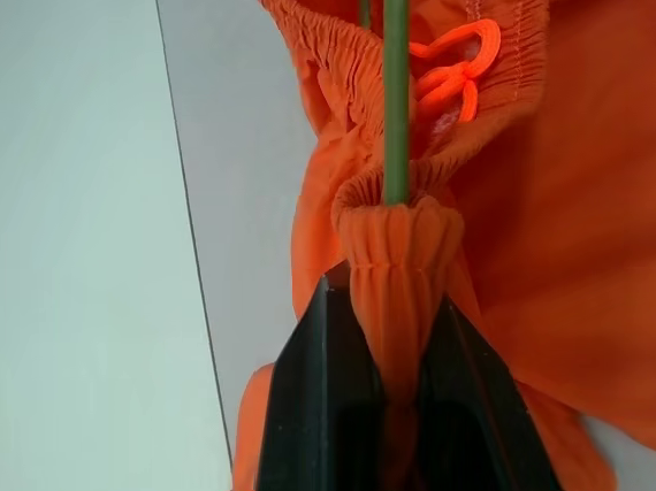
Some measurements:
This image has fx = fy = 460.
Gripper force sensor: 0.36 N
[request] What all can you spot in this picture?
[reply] I can see an orange garment with a bright drawstring, a green rod, dark gripper fingers and a pale surface.
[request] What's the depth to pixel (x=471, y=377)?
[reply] 61 mm.
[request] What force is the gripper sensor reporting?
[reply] 0.36 N
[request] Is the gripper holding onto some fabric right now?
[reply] Yes, it is.
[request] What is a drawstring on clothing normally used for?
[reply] Tightening the waistband
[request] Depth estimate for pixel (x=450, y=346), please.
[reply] 65 mm.
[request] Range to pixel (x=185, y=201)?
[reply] 371 mm.
